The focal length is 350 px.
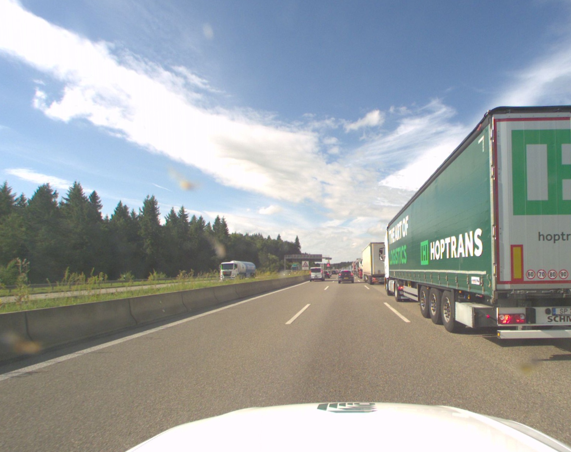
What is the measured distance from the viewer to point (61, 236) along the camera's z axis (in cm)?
8665

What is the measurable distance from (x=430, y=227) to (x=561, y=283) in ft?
14.8

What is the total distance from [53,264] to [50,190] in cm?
1602

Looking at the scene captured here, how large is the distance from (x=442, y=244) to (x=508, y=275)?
9.28ft

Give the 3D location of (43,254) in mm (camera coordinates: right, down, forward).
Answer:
(-48983, 6490, 82291)

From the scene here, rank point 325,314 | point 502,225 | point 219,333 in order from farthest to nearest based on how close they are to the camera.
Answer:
point 325,314, point 219,333, point 502,225

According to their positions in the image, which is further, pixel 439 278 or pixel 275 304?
pixel 275 304

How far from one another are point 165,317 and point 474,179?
1130cm

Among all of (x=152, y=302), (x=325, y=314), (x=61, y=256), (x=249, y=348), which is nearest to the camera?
(x=249, y=348)

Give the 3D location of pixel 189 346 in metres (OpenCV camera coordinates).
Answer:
(-1.95, 2.52, 7.64)

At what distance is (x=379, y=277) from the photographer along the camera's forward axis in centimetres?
3158

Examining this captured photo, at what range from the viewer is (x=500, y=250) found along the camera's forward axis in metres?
5.07

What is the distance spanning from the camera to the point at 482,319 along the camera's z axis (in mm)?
5987

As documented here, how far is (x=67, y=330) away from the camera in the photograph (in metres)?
9.08

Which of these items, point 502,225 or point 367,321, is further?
point 367,321

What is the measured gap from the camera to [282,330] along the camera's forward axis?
29.8 ft

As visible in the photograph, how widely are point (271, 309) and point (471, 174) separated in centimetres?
1037

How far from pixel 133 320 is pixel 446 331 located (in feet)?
30.3

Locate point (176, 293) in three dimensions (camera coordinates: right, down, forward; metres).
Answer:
(-4.16, 2.71, 14.71)

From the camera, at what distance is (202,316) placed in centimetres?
1293

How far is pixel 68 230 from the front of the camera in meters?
87.4

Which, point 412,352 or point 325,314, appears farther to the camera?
point 325,314

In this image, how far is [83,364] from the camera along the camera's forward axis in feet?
21.7
